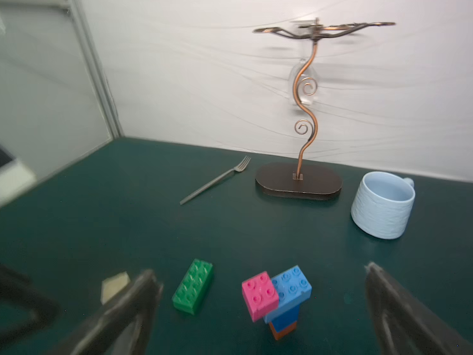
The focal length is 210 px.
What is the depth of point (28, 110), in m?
0.540
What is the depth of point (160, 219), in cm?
44.8
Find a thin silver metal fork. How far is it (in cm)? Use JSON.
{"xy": [240, 167], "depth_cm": 60.8}
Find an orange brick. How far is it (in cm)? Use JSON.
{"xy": [278, 335], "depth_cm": 27.9}
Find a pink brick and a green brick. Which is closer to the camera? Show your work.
Pink brick: pixel (261, 298), depth ≈ 23.2 cm
Green brick: pixel (193, 287), depth ≈ 31.7 cm
Comparison: 23.2 < 31.7
Closer to the camera: pink brick
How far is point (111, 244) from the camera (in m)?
0.394
